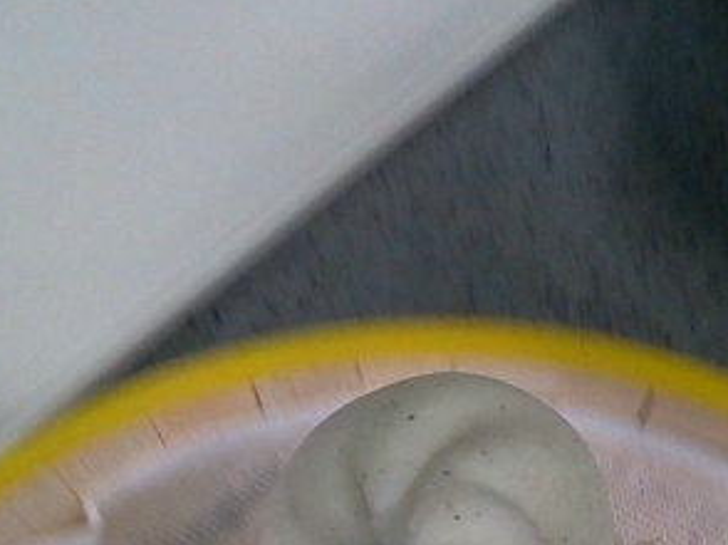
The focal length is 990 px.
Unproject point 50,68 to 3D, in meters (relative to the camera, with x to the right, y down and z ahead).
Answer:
(-0.086, -0.055, 0.282)

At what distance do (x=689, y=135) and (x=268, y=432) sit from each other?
151 millimetres

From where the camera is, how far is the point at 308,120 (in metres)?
0.264

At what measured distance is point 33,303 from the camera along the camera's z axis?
233 mm

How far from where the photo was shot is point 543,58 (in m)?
0.278

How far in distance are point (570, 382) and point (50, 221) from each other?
0.145 metres

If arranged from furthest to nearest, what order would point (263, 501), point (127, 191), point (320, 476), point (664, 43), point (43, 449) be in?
point (664, 43) → point (127, 191) → point (263, 501) → point (43, 449) → point (320, 476)

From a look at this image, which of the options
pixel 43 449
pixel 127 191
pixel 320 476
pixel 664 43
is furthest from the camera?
pixel 664 43

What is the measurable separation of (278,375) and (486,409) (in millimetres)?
62

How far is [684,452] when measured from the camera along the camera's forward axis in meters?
0.160

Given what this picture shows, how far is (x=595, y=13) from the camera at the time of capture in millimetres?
288

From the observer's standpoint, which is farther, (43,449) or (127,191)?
(127,191)

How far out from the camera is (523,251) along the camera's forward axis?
0.786 feet

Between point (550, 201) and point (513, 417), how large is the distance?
0.155 m

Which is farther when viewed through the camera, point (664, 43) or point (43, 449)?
point (664, 43)

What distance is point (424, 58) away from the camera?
10.91 inches

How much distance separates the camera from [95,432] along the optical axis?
0.488 feet

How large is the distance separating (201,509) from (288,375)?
0.029m

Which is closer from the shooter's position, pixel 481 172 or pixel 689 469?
pixel 689 469

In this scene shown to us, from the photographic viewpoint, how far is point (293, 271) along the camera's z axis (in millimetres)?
237

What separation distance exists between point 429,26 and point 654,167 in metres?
0.076

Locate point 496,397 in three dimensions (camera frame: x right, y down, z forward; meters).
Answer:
(0.014, 0.013, 0.102)

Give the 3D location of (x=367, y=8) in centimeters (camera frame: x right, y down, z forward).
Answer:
(0.1, -7.3, 29.0)
